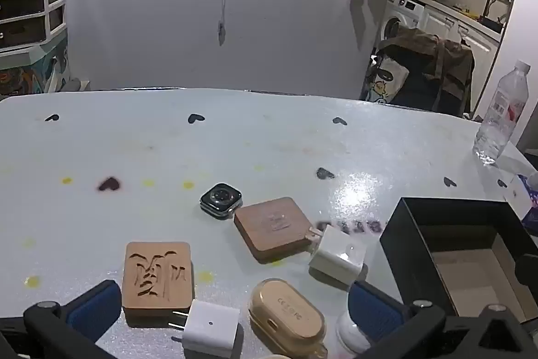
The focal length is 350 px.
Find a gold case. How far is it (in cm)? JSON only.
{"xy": [288, 317], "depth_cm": 27.1}
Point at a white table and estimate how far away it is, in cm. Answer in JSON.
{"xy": [97, 152], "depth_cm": 46.7}
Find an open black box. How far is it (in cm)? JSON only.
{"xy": [460, 260], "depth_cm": 37.7}
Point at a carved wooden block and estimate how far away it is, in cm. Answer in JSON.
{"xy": [158, 284], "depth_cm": 30.3}
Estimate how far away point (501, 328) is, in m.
0.07
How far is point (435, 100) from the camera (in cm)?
118.6
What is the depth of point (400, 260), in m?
0.34
